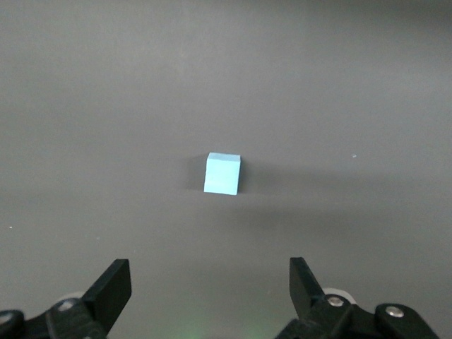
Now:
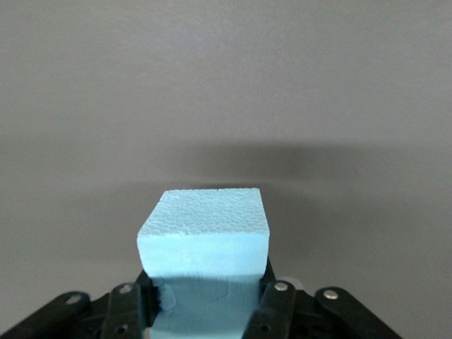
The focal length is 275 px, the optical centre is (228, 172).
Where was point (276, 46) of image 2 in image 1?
[255, 98]
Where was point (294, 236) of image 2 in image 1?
[263, 182]
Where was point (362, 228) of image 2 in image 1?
[295, 179]
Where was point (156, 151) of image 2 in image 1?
[202, 140]
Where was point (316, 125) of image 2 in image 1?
[272, 131]
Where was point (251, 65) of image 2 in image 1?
[245, 105]
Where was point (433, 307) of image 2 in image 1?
[331, 221]
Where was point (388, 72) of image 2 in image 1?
[302, 109]
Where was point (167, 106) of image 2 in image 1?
[208, 121]
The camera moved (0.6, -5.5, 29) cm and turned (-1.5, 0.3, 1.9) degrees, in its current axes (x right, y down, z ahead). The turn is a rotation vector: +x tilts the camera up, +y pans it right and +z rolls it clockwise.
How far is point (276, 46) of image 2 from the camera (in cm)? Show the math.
Same point in image 1: (255, 98)
Lens distortion: small
Without the rotation = (255, 98) rotated by (1.5, -0.3, -1.9) degrees = (251, 89)
Disparity in y = 89 - 46 = 43 px
Pixels from centre = 89 - 172 = -83 px
Depth = (focal length · move down - pixels from centre · move ahead) / disparity = (275 · (-5.5) - (-83) · 29) / 43 = (-1512.5 - (-2407)) / 43 = 894.5 / 43 = 20.8 cm
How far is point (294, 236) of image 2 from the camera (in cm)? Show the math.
Same point in image 1: (263, 182)
Lens distortion: small
Without the rotation = (263, 182) rotated by (1.5, -0.3, -1.9) degrees = (262, 174)
Disparity in y = 174 - 236 = -62 px
Pixels from centre = 174 - 172 = 2 px
Depth = (focal length · move down - pixels from centre · move ahead) / disparity = (275 · (-5.5) - 2 · 29) / (-62) = (-1512.5 - 58) / (-62) = -1570.5 / (-62) = 25.3 cm
